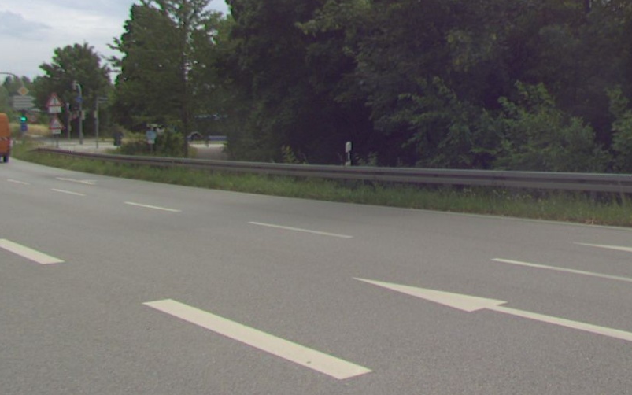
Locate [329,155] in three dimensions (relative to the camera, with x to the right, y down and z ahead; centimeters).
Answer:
(66, -180, 3505)

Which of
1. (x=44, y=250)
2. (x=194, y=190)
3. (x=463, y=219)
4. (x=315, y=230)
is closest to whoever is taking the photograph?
(x=44, y=250)

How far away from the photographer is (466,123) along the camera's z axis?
17179 millimetres

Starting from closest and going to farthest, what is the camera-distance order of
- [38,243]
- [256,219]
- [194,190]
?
[38,243], [256,219], [194,190]

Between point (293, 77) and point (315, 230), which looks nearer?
point (315, 230)

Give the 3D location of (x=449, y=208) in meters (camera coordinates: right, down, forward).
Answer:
(2.65, 0.23, 15.46)

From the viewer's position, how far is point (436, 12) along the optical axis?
64.7 ft

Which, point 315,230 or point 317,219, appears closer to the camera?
point 315,230

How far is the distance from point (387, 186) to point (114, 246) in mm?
8636

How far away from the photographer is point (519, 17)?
694 inches

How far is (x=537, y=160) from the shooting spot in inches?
629

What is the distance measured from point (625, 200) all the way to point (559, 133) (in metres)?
3.96

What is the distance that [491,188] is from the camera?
50.3 feet

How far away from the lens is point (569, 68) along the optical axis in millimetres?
23998

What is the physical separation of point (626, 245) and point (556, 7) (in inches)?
543

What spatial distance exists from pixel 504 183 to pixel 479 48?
3533 mm

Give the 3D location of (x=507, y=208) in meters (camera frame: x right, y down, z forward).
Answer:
(3.62, 0.23, 14.62)

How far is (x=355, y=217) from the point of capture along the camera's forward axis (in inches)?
594

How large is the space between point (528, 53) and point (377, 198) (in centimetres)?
1074

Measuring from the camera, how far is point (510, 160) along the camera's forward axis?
16.3 meters

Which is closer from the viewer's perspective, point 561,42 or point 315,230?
point 315,230

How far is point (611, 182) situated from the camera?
12.8m

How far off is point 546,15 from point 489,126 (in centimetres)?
975
